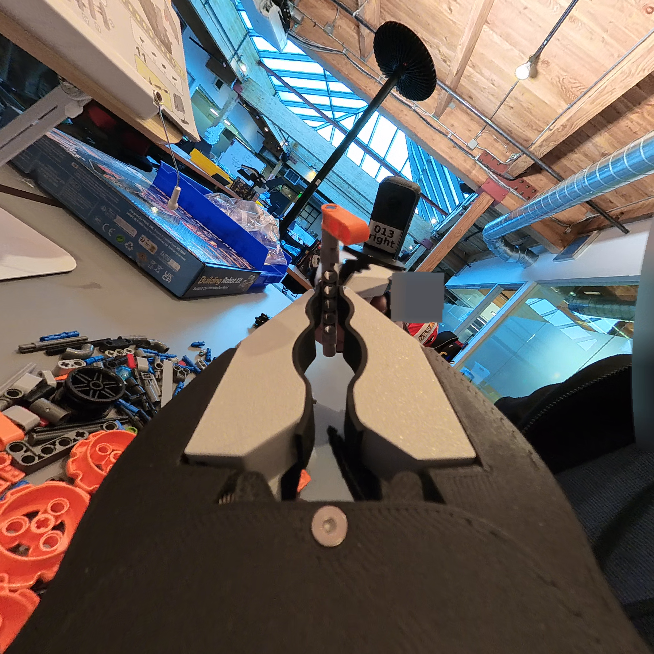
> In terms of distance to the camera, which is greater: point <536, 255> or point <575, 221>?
point <536, 255>
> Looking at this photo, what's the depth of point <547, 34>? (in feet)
7.9
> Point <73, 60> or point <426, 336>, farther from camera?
point <426, 336>
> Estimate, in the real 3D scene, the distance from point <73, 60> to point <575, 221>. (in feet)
16.2
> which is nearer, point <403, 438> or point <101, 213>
point <403, 438>
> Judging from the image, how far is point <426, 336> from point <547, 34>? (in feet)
9.1
